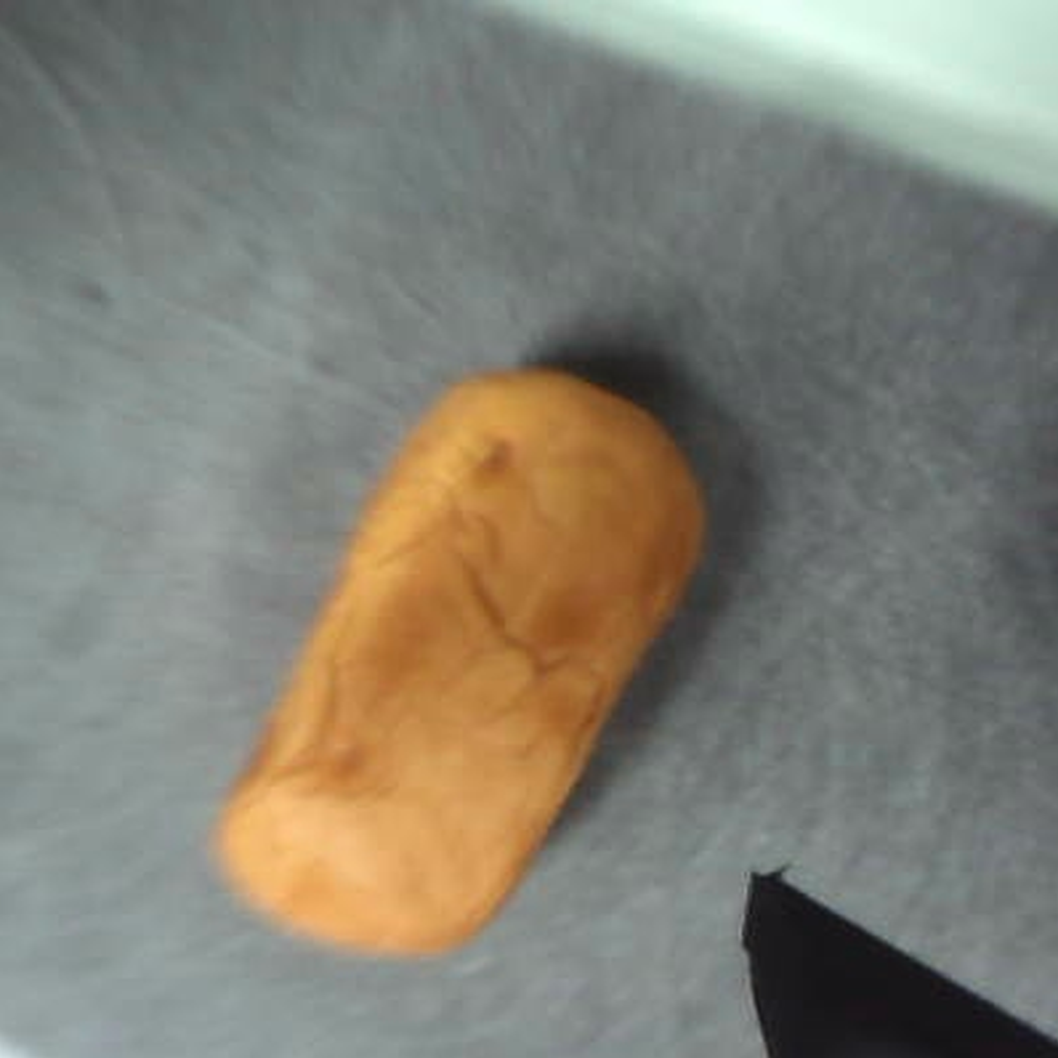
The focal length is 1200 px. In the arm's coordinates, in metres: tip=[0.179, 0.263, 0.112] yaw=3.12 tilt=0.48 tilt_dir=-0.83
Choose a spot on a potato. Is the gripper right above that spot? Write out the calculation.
Potato: pixel (466, 665)
Spot straight below the gripper: (470, 840)
Offset right in the image ~ -0.001 m
Offset up in the image ~ 0.024 m
Image right, in the arm's axes = (cos(yaw), sin(yaw)) = (cos(3.12), sin(3.12)) = (-1.000, 0.022)
Image up, in the arm's axes = (-sin(yaw), cos(yaw)) = (-0.022, -1.000)
Move = offset right * image right + offset up * image up = -0.001 * (-1.000, 0.022) + 0.024 * (-0.022, -1.000) = (0.000, -0.024) m
Goal = tip + move = (0.179, 0.263) + (0.000, -0.024) = (0.179, 0.239) m
Distance to move = sqrt(0.000**2 + (-0.024)**2) = 0.024 m
Lined up (within 0.02 m)? 0.024 >= 0.02, so no
